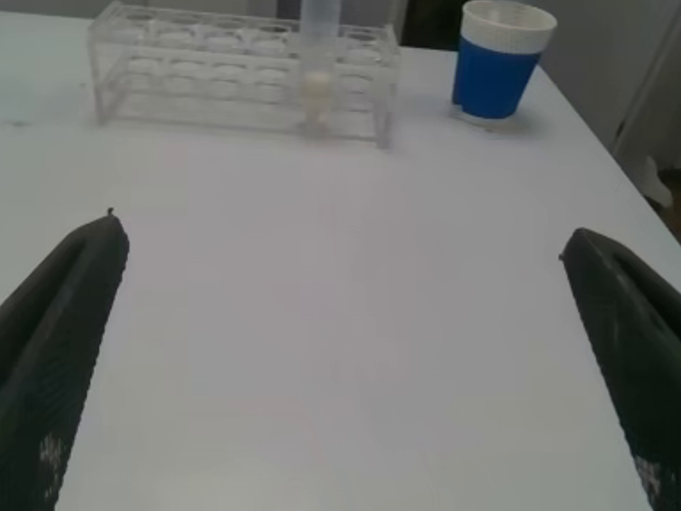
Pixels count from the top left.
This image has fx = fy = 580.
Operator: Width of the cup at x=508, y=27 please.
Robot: 6.1 cm
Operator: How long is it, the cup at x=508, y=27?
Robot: 9.8 cm
